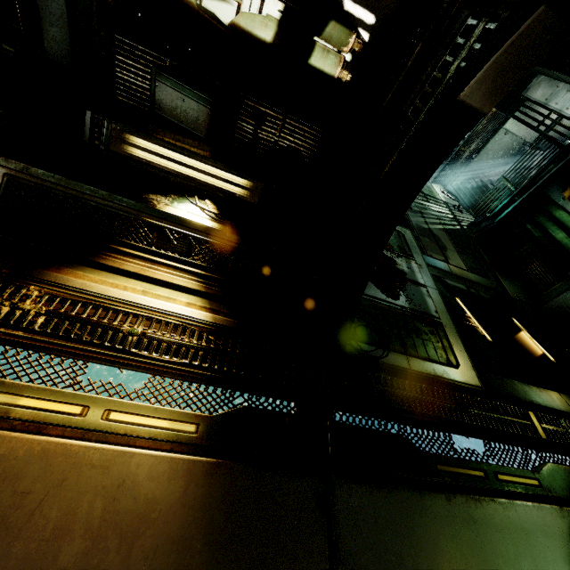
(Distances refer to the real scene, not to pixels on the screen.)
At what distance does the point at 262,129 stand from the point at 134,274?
9.16 ft

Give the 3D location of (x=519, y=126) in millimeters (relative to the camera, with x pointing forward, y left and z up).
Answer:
(11109, -9148, 6162)

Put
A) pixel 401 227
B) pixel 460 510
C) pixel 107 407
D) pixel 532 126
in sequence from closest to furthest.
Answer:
pixel 107 407 < pixel 460 510 < pixel 401 227 < pixel 532 126

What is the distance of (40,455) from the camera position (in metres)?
1.74

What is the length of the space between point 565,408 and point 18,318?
666 centimetres

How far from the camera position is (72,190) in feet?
8.91

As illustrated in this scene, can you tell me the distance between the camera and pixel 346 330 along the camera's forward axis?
2.96 m

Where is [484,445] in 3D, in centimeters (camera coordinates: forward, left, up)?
(319, -224, -180)

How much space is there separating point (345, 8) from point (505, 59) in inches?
85.2

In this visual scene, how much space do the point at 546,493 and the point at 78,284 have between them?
5044 mm

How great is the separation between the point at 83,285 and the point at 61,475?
58.2 inches

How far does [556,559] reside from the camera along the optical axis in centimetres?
257

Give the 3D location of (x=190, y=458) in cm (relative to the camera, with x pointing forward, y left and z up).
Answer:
(202, 67, -123)

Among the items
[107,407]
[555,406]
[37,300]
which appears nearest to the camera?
[107,407]

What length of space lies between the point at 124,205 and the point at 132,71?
220 cm

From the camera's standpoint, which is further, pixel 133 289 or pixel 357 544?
pixel 133 289

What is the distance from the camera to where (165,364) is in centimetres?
233

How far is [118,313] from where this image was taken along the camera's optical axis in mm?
2475

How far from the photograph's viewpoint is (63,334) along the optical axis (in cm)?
221

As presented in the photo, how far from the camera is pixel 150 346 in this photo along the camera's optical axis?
240 cm

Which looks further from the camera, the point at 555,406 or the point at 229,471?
the point at 555,406

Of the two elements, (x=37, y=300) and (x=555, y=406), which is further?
(x=555, y=406)

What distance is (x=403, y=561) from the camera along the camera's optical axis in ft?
6.91
